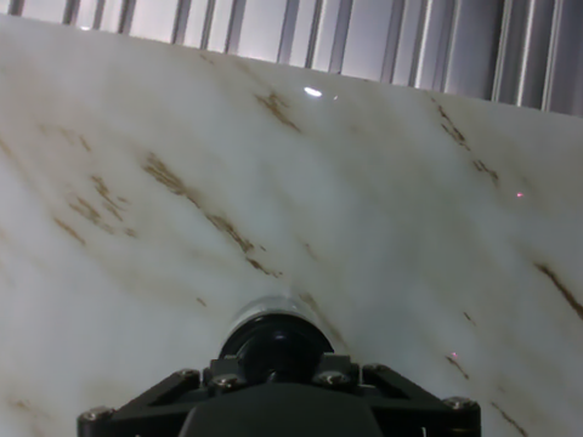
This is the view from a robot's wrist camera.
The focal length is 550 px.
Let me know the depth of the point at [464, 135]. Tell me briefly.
0.412 m, roughly.
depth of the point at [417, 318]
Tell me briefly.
Close to 0.401 m.
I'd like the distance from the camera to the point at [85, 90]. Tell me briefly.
0.396 m or so.
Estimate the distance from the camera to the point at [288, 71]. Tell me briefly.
About 0.407 m from the camera.
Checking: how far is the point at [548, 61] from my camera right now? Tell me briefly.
About 0.424 m from the camera.
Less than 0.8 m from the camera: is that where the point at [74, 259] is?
Yes
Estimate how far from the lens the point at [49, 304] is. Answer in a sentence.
The camera is 0.384 m from the point at [49, 304].
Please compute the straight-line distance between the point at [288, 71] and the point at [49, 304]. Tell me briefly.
Straight line: 0.239 m.
